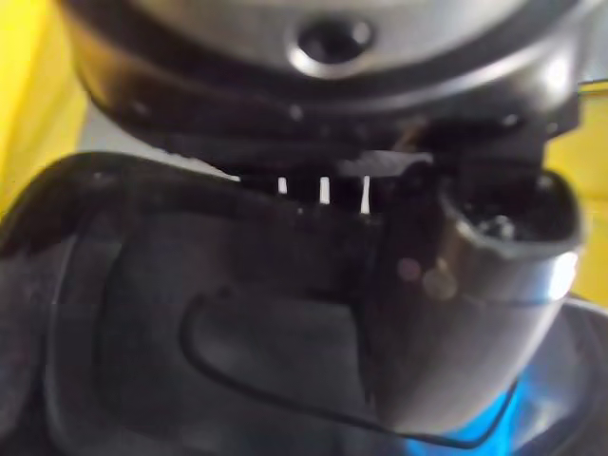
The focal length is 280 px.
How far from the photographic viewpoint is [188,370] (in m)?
0.10

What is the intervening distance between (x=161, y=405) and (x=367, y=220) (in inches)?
3.70

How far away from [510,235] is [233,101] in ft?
0.17

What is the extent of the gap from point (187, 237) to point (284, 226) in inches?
1.19

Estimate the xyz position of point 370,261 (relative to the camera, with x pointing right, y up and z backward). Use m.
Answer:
(0.016, -0.006, -0.085)

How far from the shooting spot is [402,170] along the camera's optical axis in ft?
0.21

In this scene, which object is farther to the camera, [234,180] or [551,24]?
[234,180]

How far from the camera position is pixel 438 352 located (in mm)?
58

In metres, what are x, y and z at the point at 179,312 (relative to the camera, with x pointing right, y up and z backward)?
(-0.046, -0.023, -0.095)

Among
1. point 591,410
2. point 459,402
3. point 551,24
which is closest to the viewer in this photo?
point 551,24

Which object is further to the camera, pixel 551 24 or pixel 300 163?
pixel 300 163

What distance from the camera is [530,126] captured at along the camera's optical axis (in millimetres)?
49

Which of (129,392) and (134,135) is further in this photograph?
(129,392)

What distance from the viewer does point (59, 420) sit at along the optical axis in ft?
0.28

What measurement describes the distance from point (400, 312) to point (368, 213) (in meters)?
0.04

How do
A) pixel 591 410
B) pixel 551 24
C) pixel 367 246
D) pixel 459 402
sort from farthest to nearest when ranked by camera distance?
1. pixel 591 410
2. pixel 367 246
3. pixel 459 402
4. pixel 551 24

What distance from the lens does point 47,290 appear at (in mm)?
84

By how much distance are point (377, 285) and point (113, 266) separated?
0.08 meters

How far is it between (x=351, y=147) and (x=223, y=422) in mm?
104

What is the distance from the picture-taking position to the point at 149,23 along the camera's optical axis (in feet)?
0.14

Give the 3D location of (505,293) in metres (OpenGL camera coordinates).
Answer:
(0.031, -0.008, -0.047)

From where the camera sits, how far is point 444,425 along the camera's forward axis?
67 mm

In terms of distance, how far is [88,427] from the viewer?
90mm
